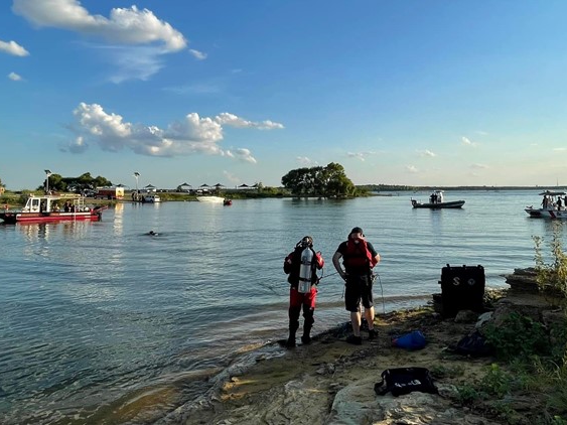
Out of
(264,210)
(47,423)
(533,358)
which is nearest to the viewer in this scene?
(533,358)

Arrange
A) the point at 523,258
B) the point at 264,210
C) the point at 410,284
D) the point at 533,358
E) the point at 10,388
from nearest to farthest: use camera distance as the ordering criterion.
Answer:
1. the point at 533,358
2. the point at 10,388
3. the point at 410,284
4. the point at 523,258
5. the point at 264,210

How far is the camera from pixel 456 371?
511 centimetres

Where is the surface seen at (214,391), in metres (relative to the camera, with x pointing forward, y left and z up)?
(6.17, 0.95, -2.47)

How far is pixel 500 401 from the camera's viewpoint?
3940 millimetres

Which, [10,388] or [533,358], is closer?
[533,358]

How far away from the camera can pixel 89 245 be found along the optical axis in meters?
28.2

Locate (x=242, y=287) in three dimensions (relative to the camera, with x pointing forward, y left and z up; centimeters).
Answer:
(1434, 131, -243)

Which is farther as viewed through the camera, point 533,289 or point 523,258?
point 523,258

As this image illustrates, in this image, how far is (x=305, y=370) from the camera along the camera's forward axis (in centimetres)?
642

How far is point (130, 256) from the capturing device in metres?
22.9

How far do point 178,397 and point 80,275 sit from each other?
41.5 ft

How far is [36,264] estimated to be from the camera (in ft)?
67.0

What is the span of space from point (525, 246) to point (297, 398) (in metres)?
22.4

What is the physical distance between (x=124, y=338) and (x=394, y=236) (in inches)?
939

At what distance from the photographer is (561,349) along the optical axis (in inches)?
193

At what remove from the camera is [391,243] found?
85.9 feet

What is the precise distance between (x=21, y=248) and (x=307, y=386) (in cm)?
2583

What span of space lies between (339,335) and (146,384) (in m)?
3.36

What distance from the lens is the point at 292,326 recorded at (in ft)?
25.9

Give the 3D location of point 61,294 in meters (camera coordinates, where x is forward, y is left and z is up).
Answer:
(13.89, 6.66, -2.49)

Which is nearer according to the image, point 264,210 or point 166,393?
point 166,393

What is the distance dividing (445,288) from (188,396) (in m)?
5.05
